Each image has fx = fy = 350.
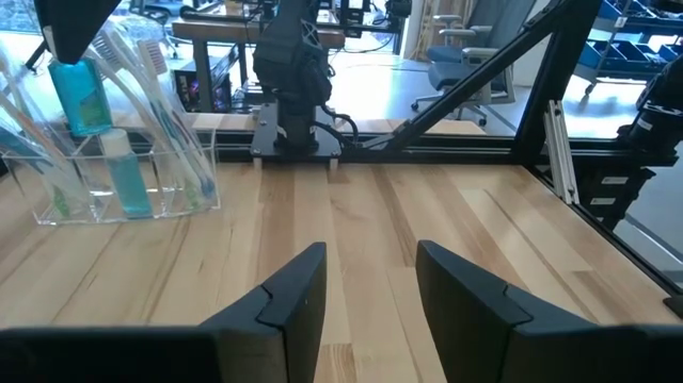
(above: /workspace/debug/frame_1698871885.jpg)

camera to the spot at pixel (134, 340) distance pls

about 3.4 cm

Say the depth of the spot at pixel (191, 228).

about 36.7 cm

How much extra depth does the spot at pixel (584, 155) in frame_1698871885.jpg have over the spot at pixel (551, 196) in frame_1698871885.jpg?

about 7.3 cm

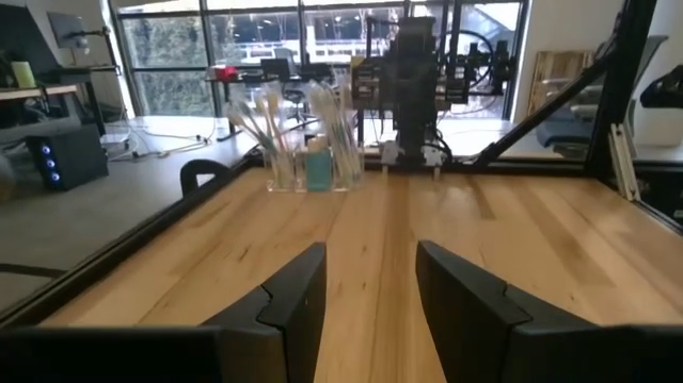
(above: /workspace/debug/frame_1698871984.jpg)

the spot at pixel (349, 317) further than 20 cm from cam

yes

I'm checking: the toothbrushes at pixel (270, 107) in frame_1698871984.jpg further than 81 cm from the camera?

no

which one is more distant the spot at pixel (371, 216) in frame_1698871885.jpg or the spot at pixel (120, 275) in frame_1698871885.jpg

the spot at pixel (371, 216) in frame_1698871885.jpg

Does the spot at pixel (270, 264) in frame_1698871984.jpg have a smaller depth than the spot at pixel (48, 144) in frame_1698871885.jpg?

no

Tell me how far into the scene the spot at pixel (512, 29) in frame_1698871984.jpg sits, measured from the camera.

about 420.7 cm

